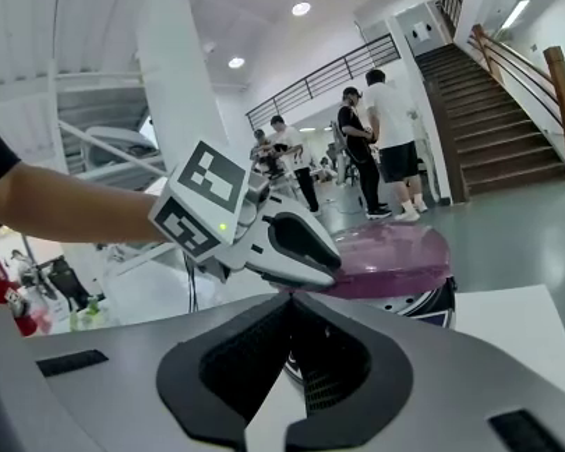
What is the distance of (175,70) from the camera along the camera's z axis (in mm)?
720

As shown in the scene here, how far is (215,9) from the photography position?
12.472 feet

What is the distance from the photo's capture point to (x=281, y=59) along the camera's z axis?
5852mm

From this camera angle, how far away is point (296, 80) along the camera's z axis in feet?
19.719

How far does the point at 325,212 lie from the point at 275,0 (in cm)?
639.7

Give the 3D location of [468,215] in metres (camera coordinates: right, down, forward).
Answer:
(1.658, -0.033, 1.516)

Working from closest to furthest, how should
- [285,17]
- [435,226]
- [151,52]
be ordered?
[151,52], [435,226], [285,17]

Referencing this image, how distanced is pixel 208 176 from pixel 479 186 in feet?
8.549

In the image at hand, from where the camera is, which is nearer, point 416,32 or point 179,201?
point 179,201

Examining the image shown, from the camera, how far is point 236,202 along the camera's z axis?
0.173 m

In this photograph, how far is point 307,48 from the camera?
5.314 metres

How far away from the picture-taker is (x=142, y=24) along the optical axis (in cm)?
65.0

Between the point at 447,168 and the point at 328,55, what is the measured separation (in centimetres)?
591.7

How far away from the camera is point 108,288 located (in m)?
0.728

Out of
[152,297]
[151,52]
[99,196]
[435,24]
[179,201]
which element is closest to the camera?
[179,201]

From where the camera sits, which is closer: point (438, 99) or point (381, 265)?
point (381, 265)

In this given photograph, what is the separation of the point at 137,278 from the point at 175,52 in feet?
6.508

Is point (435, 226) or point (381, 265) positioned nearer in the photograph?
point (381, 265)

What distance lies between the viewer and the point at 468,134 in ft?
6.602

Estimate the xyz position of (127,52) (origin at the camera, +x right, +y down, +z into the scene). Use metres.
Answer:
(-1.352, -1.399, 1.184)

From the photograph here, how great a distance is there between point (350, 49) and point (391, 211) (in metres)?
5.777

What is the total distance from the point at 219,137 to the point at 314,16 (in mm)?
7338

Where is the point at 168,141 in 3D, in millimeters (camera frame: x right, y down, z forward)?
(-502, -351, 804)
